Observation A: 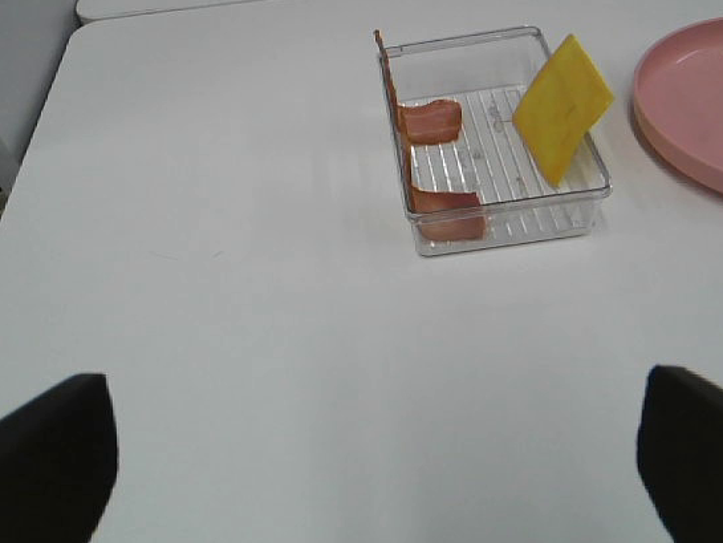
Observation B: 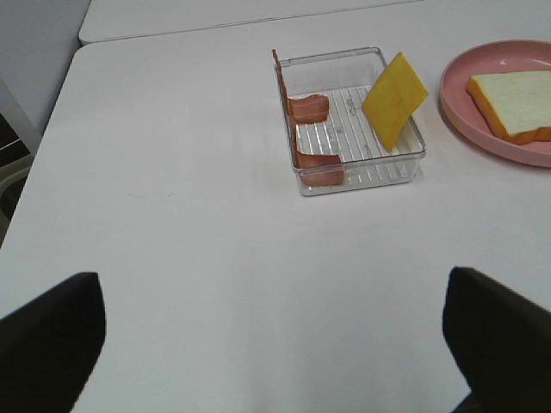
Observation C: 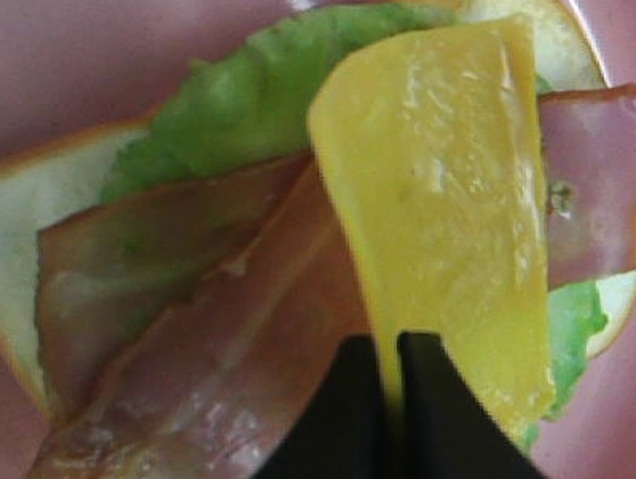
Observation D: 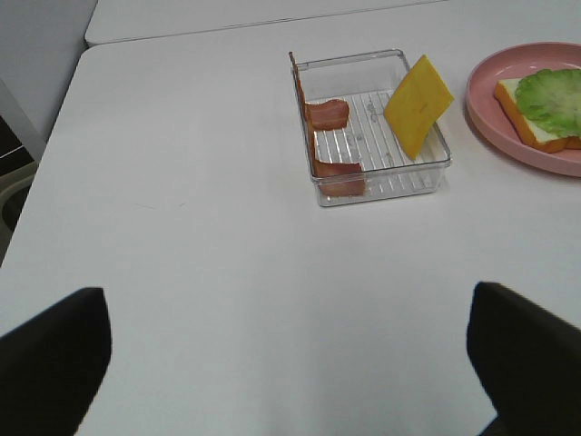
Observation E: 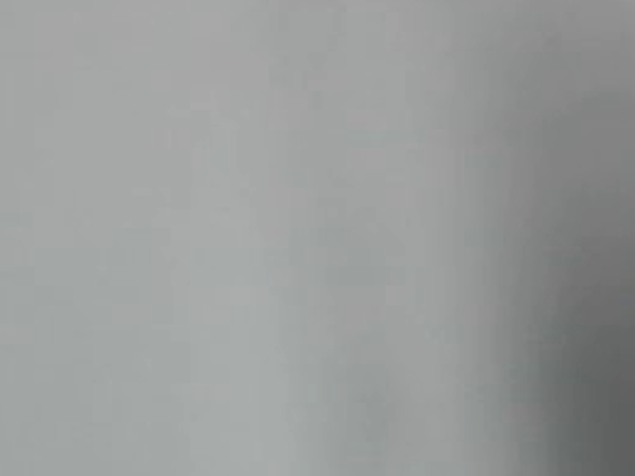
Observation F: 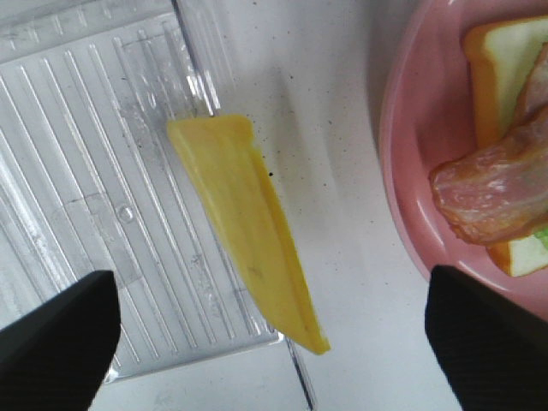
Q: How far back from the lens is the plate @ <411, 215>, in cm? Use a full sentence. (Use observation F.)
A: The range from the camera to the plate @ <411, 215> is 19.0cm.
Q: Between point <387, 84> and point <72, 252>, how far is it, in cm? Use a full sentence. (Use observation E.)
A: Between point <72, 252> and point <387, 84>, the distance is 10.9cm.
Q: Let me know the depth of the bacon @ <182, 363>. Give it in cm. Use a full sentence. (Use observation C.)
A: Seen from the camera, the bacon @ <182, 363> lies at a depth of 13.1cm.
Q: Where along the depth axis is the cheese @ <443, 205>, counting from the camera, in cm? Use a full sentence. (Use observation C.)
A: Measured from the camera, the cheese @ <443, 205> is 13.2cm away.
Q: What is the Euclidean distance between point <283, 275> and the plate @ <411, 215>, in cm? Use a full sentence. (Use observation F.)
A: Point <283, 275> and the plate @ <411, 215> are 7.8cm apart.
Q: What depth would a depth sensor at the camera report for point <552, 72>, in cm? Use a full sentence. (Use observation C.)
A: The distance from the camera to point <552, 72> is 16.6cm.
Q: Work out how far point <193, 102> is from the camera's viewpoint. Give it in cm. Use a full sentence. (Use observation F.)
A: The estimated depth of point <193, 102> from the camera is 19.0cm.
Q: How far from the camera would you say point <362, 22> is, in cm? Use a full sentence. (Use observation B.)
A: Seen from the camera, point <362, 22> lies at a depth of 66.7cm.
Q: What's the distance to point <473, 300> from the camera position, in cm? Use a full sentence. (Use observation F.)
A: The camera's distance to point <473, 300> comes out to 9.7cm.
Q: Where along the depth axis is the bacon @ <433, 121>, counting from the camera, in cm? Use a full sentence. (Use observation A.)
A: The depth of the bacon @ <433, 121> is 53.2cm.
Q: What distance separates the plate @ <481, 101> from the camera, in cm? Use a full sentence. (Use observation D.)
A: Measured from the camera, the plate @ <481, 101> is 52.6cm away.
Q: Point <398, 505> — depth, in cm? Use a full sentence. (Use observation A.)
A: The distance between the lens and point <398, 505> is 35.4cm.
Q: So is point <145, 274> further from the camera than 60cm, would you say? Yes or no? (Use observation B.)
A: No.
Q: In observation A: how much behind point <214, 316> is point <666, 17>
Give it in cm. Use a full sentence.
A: The range offset of point <666, 17> beyond point <214, 316> is 15.1cm.
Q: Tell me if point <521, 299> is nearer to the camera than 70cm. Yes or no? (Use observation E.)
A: Yes.
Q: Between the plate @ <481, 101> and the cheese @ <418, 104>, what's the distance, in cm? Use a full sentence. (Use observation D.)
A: A string stretched from the plate @ <481, 101> to the cheese @ <418, 104> would measure 10.5cm.
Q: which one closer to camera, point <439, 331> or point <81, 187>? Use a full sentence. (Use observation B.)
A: Of point <439, 331> and point <81, 187>, the one in front from the camera's view is point <439, 331>.
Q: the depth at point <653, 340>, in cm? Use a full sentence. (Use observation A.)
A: Point <653, 340> is at a depth of 39.7cm.
